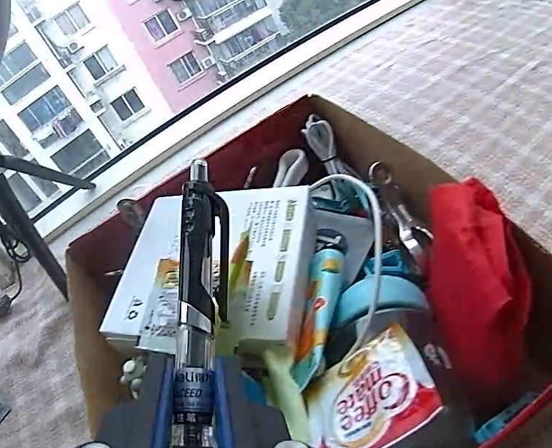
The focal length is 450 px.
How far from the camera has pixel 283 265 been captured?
0.854ft

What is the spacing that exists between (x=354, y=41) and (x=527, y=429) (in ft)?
1.851

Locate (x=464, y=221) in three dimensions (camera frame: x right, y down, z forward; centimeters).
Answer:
(8.8, -0.2, 19.7)

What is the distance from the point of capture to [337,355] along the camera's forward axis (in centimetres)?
22.0

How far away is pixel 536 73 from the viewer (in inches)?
17.12

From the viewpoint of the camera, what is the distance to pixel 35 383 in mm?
369

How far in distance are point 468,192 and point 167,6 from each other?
1.532 feet

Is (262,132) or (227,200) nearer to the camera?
(227,200)

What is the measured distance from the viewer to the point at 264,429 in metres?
0.088

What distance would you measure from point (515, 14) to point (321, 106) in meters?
0.419

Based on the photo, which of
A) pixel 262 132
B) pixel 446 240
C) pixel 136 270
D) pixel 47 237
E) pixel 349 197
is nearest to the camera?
pixel 446 240

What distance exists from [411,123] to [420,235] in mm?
201

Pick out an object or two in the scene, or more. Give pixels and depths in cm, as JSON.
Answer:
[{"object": "coffee creamer packet", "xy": [375, 406], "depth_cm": 18.0}, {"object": "black pen", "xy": [197, 347], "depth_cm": 12.5}, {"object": "crumpled red cloth", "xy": [479, 274], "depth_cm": 17.9}]

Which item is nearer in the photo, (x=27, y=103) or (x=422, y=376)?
(x=422, y=376)

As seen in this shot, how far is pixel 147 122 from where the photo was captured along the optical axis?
58.4 cm

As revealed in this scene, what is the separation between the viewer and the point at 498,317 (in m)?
0.167

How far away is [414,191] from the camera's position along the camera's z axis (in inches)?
11.67

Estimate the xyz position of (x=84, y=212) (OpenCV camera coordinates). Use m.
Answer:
(-0.244, -0.017, 0.543)
